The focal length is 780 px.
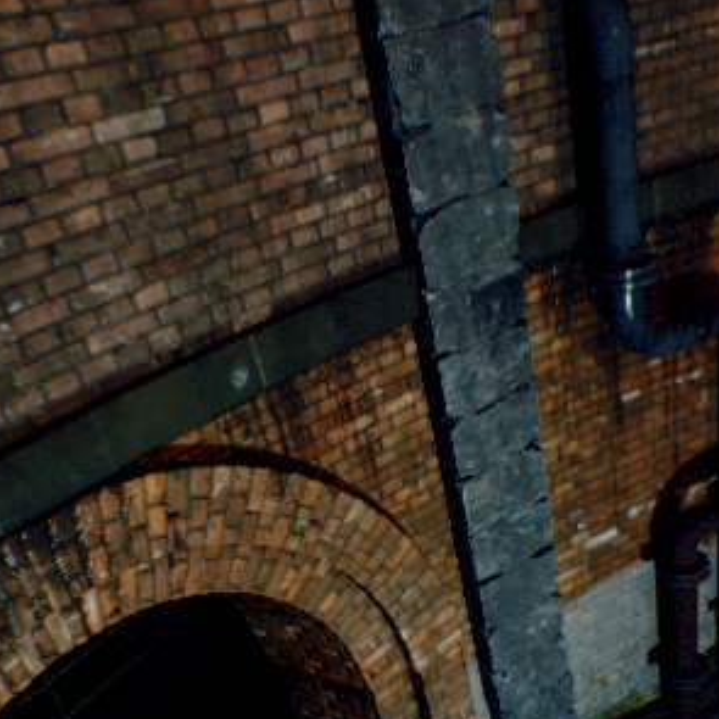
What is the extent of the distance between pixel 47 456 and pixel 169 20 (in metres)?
1.82

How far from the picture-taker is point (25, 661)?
119 inches

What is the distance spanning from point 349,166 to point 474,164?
0.66 meters

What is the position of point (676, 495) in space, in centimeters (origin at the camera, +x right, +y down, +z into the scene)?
(238, 106, 577)

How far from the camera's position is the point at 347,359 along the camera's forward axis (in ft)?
13.9

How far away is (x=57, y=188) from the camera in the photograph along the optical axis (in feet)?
10.5

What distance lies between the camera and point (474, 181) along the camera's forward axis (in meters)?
4.30

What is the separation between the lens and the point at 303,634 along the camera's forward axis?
4.70 meters

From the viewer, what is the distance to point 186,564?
365 centimetres

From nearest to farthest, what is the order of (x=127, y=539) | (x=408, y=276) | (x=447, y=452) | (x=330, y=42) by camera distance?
(x=127, y=539), (x=330, y=42), (x=408, y=276), (x=447, y=452)

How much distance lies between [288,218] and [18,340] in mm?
1427

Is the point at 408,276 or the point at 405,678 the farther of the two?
the point at 405,678

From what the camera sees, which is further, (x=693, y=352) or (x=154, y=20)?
(x=693, y=352)

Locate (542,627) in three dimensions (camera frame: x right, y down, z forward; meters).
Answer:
(1.29, 1.90, 5.21)

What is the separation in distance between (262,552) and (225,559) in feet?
0.74

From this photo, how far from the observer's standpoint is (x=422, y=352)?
446 centimetres

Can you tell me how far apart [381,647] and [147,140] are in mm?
3091

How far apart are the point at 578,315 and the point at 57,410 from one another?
3.26m

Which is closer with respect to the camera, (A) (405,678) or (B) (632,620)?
(A) (405,678)

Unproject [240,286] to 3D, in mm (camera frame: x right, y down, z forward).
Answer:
(-558, -301, 3790)

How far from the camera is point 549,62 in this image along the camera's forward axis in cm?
463

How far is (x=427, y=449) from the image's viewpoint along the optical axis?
4658 millimetres

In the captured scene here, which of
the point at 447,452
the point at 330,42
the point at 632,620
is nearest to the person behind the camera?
the point at 330,42
